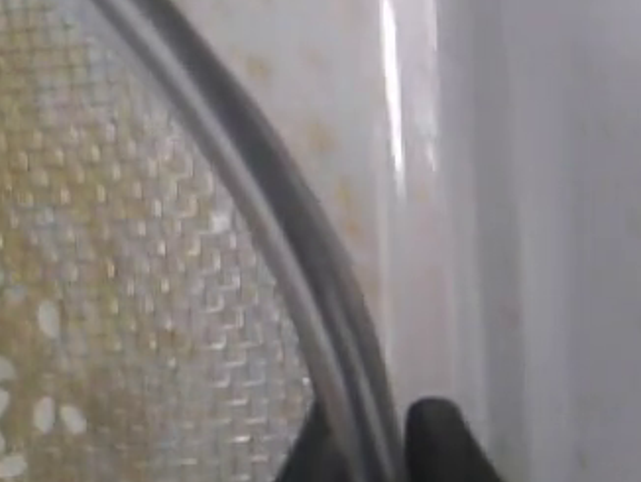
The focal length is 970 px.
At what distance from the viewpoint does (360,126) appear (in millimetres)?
193

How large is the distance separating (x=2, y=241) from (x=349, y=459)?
0.08 metres

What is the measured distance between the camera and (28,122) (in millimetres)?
154

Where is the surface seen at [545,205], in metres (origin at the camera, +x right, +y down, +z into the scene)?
(0.044, -0.007, 0.190)

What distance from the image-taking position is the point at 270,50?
0.20 m

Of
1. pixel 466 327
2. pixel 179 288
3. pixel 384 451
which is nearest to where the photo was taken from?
pixel 384 451

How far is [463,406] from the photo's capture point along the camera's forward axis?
0.19m

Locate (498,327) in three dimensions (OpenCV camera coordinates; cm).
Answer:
(3.5, 1.7, 18.9)

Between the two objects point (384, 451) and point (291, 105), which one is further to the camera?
point (291, 105)

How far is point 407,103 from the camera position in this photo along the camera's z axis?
0.19 metres

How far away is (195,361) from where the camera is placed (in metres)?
0.15

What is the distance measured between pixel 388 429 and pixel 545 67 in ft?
0.37

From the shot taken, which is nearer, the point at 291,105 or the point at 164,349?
the point at 164,349

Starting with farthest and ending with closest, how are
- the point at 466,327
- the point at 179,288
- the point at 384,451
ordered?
1. the point at 466,327
2. the point at 179,288
3. the point at 384,451

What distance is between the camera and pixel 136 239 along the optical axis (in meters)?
0.15

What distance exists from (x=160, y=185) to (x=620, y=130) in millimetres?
93

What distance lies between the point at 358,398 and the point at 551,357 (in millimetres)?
97

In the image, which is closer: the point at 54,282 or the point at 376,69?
the point at 54,282

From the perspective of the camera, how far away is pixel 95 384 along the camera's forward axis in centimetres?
15.3

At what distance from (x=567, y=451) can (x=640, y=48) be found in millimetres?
80

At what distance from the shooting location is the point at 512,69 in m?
0.19

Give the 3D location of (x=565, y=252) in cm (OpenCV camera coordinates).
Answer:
(4.8, 0.2, 18.9)
